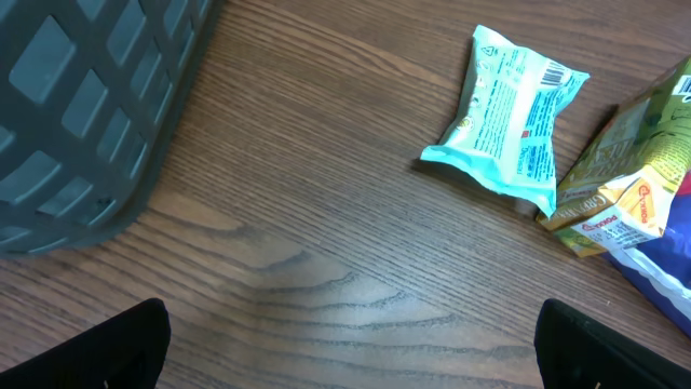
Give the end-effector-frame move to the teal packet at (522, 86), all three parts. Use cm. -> 11.8 cm right / 3.5 cm up / 17.2 cm forward.
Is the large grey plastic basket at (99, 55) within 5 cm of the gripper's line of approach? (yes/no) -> No.
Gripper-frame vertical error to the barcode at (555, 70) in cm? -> 4.4 cm up.
